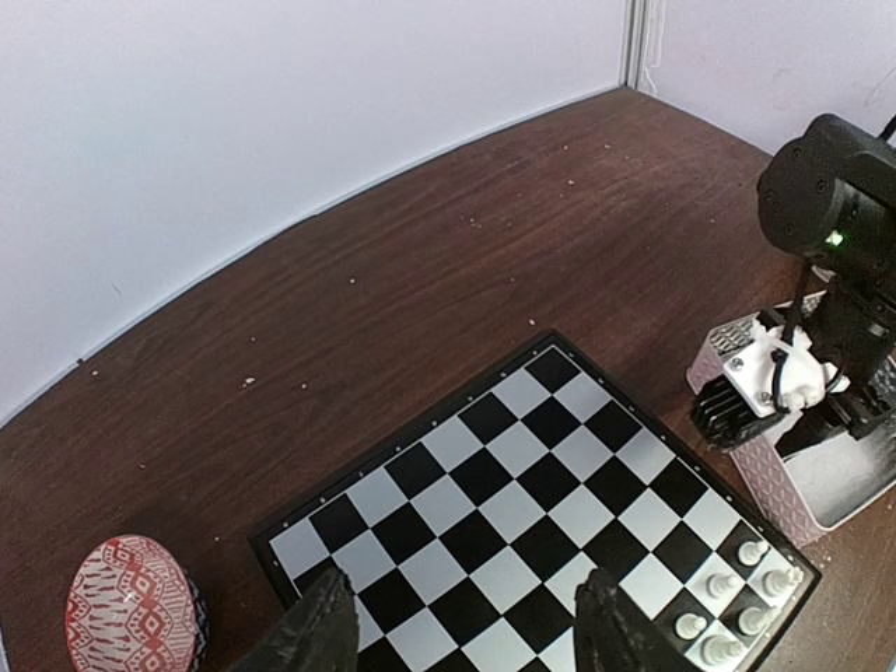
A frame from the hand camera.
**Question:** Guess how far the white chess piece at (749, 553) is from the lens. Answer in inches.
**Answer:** 9.7 in

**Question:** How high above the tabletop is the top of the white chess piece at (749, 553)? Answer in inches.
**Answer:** 0.7 in

